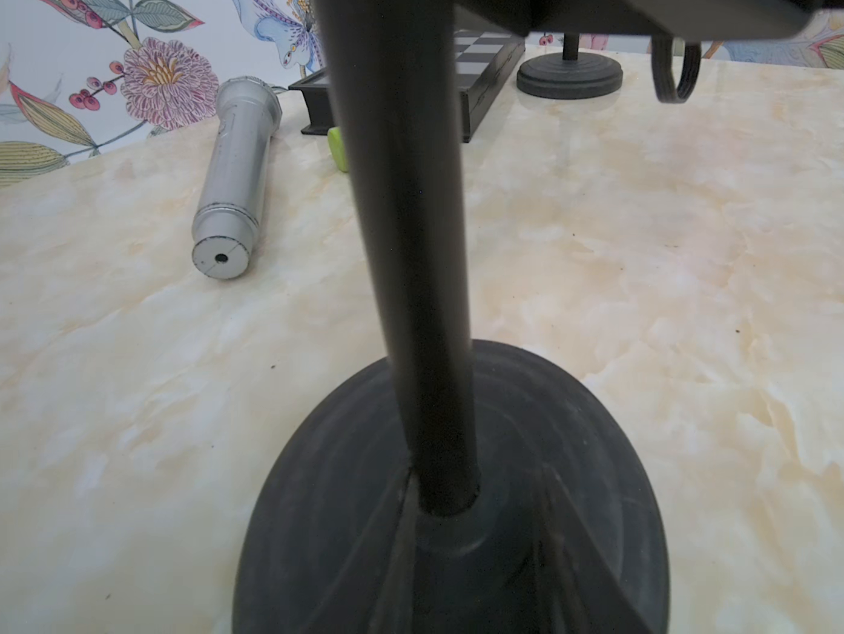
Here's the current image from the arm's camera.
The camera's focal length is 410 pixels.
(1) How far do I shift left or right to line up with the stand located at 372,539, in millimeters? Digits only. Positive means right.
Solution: -19
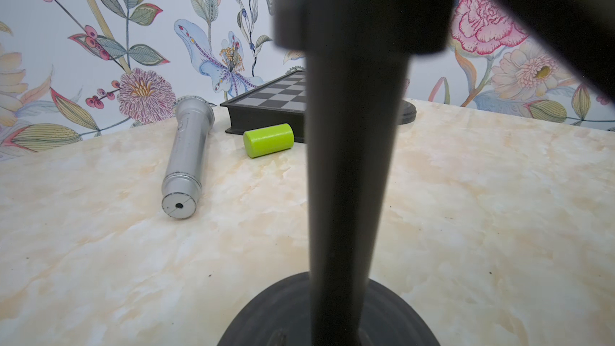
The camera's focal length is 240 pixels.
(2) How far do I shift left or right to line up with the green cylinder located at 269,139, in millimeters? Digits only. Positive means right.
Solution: -62
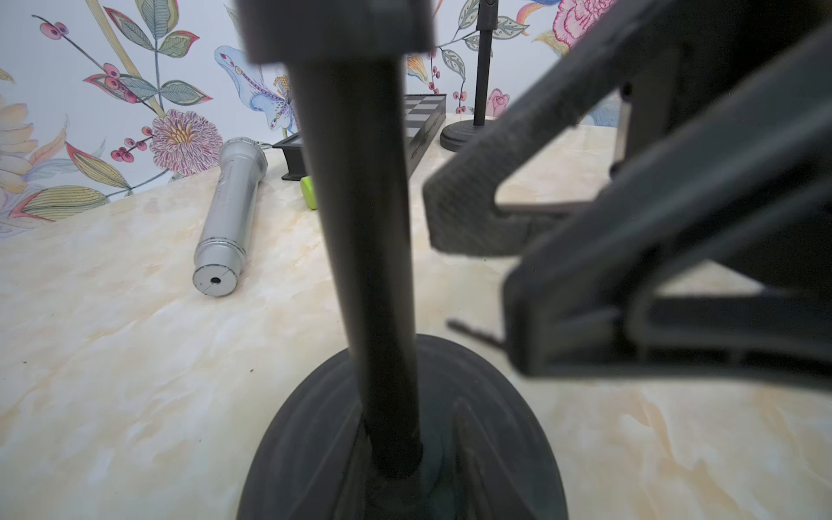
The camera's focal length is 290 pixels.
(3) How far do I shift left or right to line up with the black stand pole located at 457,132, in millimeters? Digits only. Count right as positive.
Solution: +67
